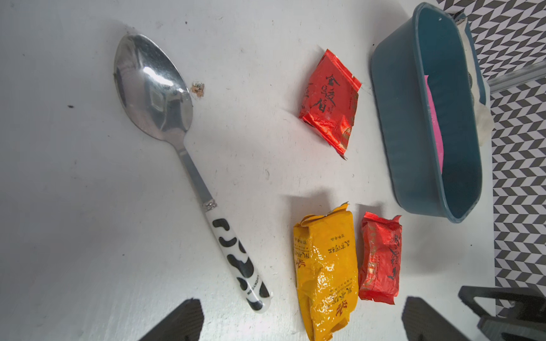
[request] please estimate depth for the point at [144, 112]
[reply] 4.8in.
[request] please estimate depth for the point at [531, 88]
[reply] 24.5in.
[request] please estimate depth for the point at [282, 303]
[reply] 6.9in.
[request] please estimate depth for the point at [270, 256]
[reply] 6.8in.
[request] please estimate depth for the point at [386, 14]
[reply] 12.6in.
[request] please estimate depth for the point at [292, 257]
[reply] 7.3in.
